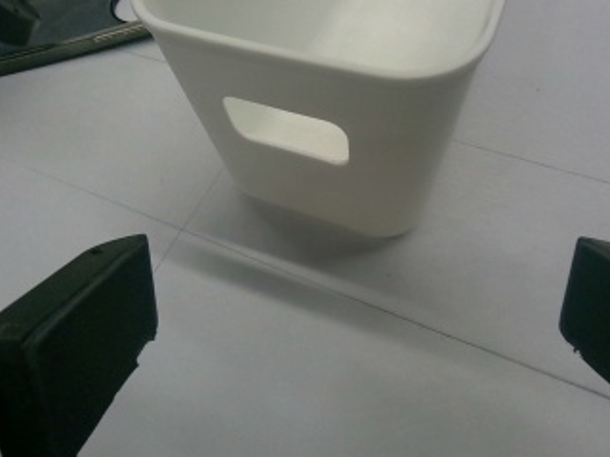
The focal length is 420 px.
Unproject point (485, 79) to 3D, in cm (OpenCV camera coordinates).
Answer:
(9.7, -8.1, 21.9)

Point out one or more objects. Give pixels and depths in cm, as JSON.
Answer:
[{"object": "white bin", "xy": [334, 105], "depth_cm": 10.8}]

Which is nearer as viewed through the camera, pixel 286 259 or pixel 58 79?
pixel 286 259

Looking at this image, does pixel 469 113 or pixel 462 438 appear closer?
pixel 462 438

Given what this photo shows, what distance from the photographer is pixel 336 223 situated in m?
0.186

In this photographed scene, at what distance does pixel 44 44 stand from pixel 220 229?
184mm

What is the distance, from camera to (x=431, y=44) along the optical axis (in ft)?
0.767

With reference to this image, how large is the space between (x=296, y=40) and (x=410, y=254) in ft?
0.458

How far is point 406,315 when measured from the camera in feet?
0.537

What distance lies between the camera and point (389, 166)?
126 mm

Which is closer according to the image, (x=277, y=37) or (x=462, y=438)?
(x=462, y=438)

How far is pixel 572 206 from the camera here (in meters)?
0.178

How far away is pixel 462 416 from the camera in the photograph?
14.5 centimetres

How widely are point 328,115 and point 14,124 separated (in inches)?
8.36

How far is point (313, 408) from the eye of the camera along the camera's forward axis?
0.496ft

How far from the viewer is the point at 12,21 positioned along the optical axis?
0.242 m

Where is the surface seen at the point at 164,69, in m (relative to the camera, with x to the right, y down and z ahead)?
(-0.082, -0.094, 0.247)
